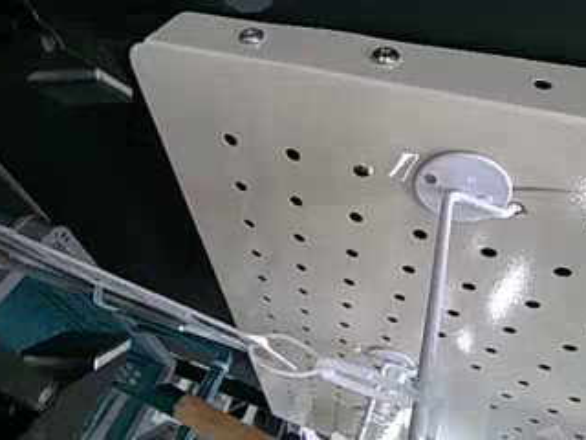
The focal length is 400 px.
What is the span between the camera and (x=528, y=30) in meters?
0.123

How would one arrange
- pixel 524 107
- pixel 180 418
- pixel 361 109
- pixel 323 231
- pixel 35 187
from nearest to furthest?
pixel 524 107 < pixel 361 109 < pixel 323 231 < pixel 180 418 < pixel 35 187

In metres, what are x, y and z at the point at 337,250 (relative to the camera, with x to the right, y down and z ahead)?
(0.023, 0.016, 0.205)

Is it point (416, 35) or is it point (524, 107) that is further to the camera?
point (416, 35)

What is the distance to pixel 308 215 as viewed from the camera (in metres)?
0.192

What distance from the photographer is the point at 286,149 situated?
16.5 cm

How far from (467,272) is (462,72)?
0.093 metres

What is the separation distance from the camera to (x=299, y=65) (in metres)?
0.135

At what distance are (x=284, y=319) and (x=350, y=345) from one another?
53 millimetres

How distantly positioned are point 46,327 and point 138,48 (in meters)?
0.472

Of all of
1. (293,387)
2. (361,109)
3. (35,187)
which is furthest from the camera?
(293,387)

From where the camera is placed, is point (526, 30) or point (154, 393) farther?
point (154, 393)

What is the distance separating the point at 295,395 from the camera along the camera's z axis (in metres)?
0.463

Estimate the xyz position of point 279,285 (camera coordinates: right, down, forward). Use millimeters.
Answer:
(-9, 43, 261)

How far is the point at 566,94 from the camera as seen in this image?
0.116m

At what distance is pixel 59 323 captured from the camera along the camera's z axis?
52.1 centimetres

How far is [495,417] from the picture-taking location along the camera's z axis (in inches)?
11.63

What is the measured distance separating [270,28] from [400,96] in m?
0.059

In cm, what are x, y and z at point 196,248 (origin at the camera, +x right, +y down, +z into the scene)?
(-8.2, 2.4, 34.4)

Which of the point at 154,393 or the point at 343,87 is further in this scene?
the point at 154,393

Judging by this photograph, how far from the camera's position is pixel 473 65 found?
0.128 meters

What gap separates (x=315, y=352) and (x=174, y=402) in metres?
0.118
